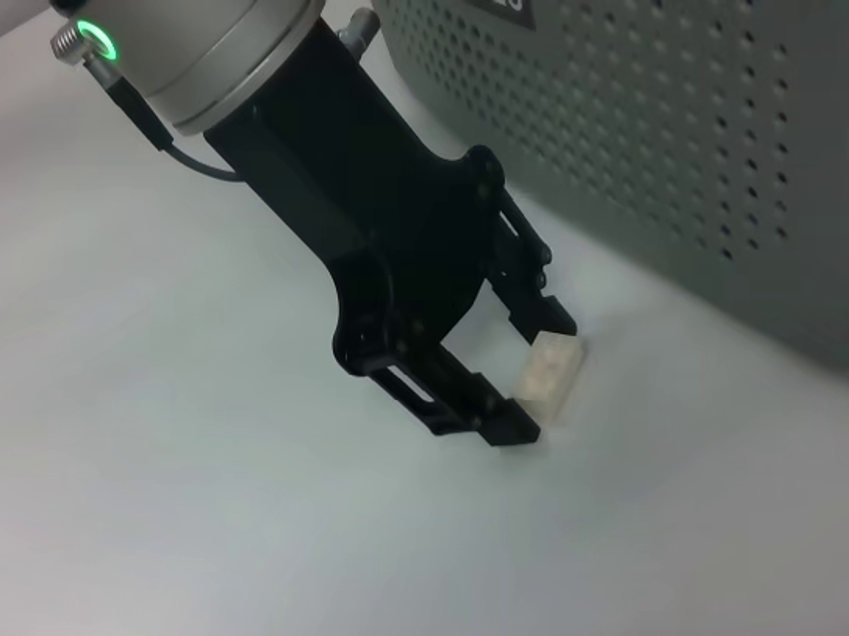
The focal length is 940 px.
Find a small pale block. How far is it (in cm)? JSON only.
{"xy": [549, 375], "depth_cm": 33.8}
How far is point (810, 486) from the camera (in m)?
0.29
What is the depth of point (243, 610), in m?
0.33
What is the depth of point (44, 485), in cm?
40.0
